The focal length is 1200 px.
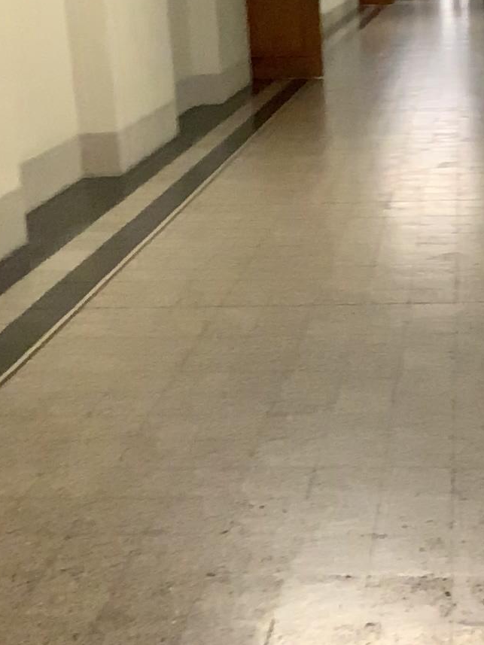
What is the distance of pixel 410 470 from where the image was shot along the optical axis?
11.3 feet

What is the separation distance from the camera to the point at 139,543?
3.17m

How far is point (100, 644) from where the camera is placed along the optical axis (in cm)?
273

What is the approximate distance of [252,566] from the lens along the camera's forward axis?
9.86ft

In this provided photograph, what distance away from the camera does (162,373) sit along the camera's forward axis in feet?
14.4

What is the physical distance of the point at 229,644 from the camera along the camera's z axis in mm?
2687

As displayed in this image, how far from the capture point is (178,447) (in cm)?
373

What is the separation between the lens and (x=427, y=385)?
4.08m
